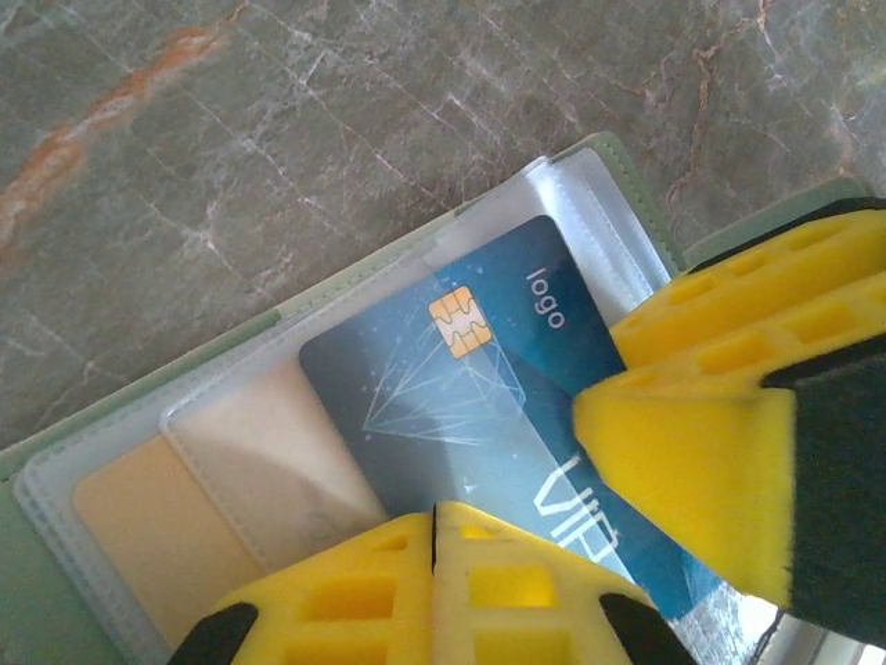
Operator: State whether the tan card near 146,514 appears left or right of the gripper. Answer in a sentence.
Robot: In the photo, the tan card near 146,514 is found to the left of the gripper.
